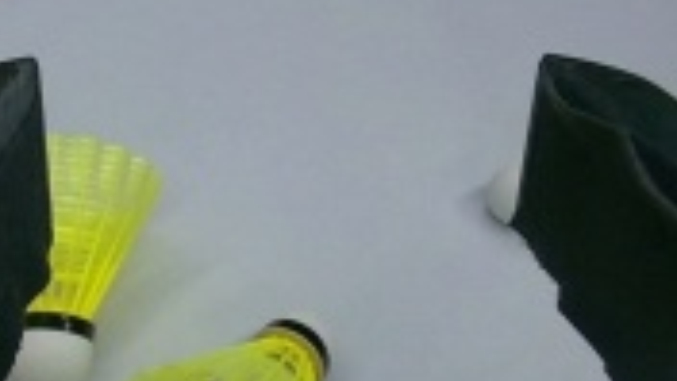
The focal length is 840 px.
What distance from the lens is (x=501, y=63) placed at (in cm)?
45.8

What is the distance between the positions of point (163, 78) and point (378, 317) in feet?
0.517

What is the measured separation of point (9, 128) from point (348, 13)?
0.388 metres

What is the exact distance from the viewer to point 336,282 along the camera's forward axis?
33.3 cm

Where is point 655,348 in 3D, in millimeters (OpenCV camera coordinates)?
(30, 15, 86)

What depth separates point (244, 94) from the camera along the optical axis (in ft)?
1.309

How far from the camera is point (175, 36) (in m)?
0.419

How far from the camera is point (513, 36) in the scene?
0.480 meters

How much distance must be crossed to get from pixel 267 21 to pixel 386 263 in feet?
0.543

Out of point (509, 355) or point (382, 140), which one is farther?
point (382, 140)

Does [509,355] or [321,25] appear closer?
[509,355]

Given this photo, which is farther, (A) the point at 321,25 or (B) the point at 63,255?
(A) the point at 321,25

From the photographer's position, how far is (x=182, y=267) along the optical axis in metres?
0.321

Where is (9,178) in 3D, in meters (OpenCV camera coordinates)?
(-0.035, -0.001, 0.086)

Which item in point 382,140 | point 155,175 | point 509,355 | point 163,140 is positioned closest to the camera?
point 155,175

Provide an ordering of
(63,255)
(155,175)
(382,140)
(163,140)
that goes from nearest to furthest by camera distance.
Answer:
(63,255)
(155,175)
(163,140)
(382,140)

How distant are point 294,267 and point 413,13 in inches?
7.90

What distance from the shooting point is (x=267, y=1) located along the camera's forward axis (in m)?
0.455

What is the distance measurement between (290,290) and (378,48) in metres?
0.172

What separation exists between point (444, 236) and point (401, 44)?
0.440 ft

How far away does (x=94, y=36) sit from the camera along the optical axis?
1.334 feet

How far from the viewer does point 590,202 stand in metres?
0.094

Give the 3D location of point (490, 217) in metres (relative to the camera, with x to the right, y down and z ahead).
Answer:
(0.065, 0.011, 0.376)
